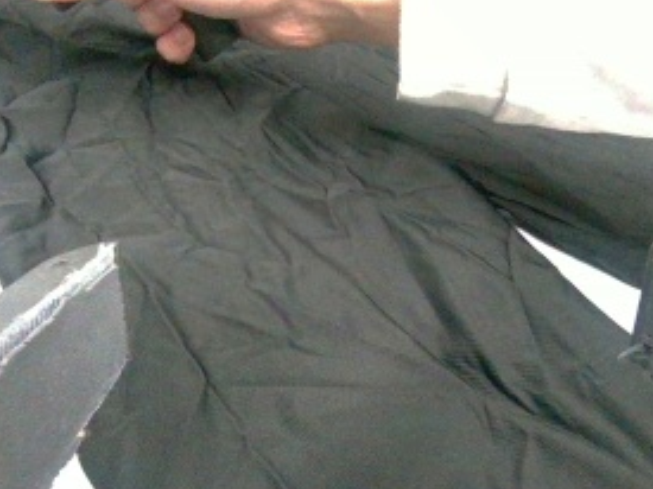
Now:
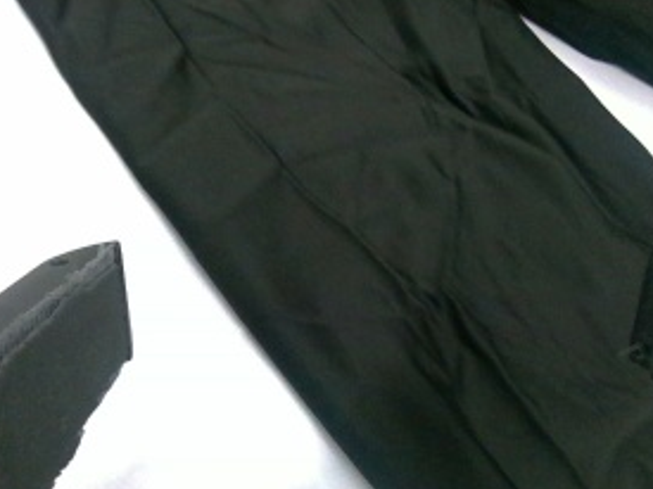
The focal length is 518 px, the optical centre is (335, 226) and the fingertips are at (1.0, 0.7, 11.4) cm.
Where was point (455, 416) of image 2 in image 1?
out of view
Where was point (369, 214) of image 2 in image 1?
out of view
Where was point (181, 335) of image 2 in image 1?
out of view
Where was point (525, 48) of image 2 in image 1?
[576, 312]
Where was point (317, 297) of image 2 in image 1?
out of view
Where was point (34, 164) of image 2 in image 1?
out of view
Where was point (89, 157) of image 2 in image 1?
out of view
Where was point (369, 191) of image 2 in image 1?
out of view
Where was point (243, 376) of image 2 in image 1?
out of view
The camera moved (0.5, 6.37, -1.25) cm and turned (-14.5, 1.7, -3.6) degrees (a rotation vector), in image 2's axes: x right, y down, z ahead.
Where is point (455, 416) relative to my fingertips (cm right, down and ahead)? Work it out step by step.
Same point in image 1: out of view, so can't triangulate
Estimated depth ≈ 13.2 cm
Right of the camera = (x − centre x) × depth ÷ focal length = (455 − 335) × 13.2 ÷ 518 = 3.1 cm
Down from the camera = (y − centre y) × depth ÷ focal length = (416 − 226) × 13.2 ÷ 518 = 4.8 cm
Offset = (right, down, depth) − fingertips = (3.1, 4.8, 13.2) − (1.0, 0.7, 11.4) = (2.1, 4.1, 1.8) cm
Between the fingers? no
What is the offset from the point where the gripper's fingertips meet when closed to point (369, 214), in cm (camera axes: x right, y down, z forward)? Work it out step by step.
Same point in image 1: out of view, so can't triangulate
Estimated depth ≈ 16.0 cm
Right of the camera = (x − centre x) × depth ÷ focal length = (369 − 335) × 16.0 ÷ 518 = 1.1 cm
Down from the camera = (y − centre y) × depth ÷ focal length = (214 − 226) × 16.0 ÷ 518 = -0.4 cm
Offset = (right, down, depth) − fingertips = (1.1, -0.4, 16.0) − (1.0, 0.7, 11.4) = (0.1, -1.1, 4.6) cm
Between the fingers? no
